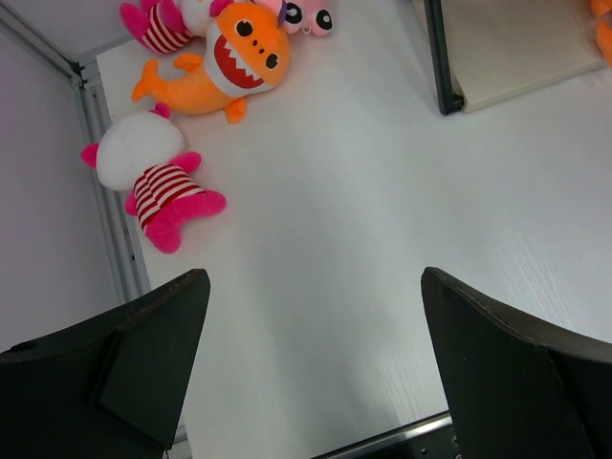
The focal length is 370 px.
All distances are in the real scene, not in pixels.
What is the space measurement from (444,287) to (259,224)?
423mm

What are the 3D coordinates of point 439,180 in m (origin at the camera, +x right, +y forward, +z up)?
(0.174, 0.505, 0.067)

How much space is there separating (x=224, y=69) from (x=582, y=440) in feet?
1.74

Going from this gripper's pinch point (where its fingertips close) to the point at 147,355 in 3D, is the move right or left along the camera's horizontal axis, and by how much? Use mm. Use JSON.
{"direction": "left", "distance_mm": 44}

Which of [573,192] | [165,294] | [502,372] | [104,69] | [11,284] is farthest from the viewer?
[104,69]

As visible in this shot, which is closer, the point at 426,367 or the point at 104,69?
the point at 426,367

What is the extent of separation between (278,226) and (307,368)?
0.632ft

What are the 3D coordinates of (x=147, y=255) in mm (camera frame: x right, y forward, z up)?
(-238, 542, -37)

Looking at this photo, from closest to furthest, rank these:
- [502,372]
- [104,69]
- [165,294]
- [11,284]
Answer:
[502,372], [165,294], [11,284], [104,69]

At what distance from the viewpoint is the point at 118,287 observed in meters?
0.57

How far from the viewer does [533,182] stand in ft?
1.59

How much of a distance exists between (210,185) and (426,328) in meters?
0.36

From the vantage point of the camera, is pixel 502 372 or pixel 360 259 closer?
pixel 502 372

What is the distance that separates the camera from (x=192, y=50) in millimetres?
600

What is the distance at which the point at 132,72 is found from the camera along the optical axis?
62.0 cm

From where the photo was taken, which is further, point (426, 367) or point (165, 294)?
point (426, 367)

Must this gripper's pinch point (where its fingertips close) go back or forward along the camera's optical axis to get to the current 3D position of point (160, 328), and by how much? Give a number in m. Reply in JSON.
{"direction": "back", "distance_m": 0.045}

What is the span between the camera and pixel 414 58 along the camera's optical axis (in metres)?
0.55

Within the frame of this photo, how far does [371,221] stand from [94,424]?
0.45 metres

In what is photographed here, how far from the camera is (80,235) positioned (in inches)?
21.46

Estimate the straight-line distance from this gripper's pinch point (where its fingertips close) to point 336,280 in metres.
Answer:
0.35

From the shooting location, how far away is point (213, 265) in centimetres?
52.4

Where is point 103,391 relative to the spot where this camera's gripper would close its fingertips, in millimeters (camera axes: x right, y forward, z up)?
(-45, -71, -15)

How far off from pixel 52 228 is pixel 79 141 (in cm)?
20.3

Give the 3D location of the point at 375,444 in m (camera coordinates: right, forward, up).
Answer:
(0.077, 0.445, -0.258)

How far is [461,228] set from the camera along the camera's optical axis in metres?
0.49

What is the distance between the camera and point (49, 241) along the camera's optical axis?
0.48 m
